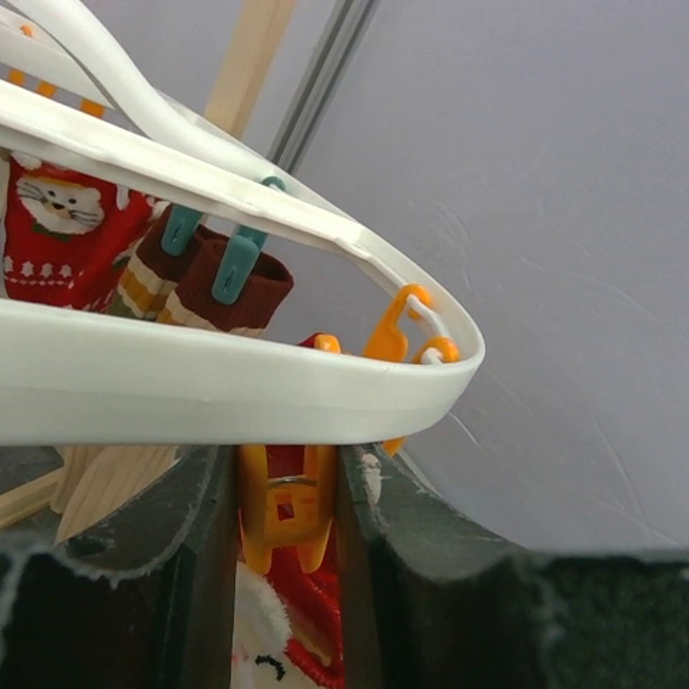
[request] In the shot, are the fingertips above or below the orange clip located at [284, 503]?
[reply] above
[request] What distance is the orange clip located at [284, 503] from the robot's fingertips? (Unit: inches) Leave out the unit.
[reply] 0.9
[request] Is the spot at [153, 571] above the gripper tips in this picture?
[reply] no
